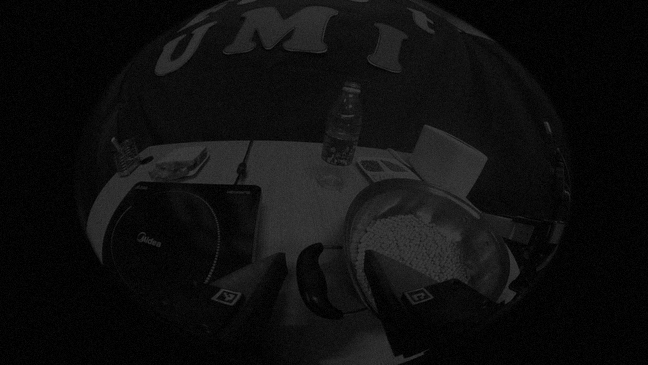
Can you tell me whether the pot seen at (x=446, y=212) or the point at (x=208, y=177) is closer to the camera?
The pot seen at (x=446, y=212)

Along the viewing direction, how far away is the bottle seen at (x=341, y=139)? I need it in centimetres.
28.0 centimetres

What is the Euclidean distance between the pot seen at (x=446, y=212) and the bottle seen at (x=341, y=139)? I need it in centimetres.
25.7 centimetres

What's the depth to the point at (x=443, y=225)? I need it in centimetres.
24.9 centimetres

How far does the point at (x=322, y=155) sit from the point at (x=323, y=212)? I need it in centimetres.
12.4 centimetres

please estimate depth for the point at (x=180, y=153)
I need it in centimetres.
29.0 centimetres

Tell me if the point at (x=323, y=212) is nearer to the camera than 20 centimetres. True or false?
False

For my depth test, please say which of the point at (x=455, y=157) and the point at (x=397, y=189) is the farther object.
The point at (x=455, y=157)

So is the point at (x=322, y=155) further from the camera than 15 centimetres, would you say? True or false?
True

